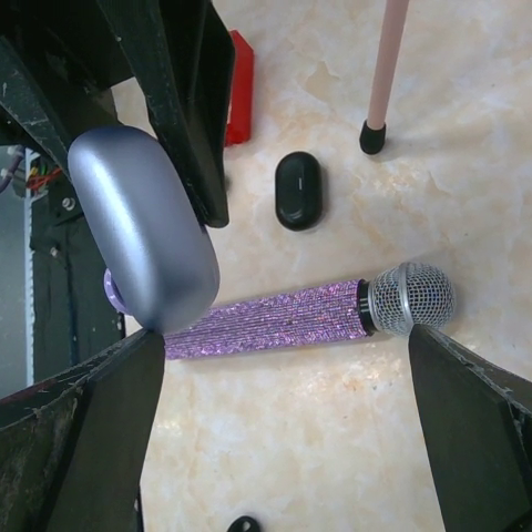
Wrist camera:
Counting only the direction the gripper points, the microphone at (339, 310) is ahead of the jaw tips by eleven centimetres.
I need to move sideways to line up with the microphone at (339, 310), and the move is three centimetres to the right.
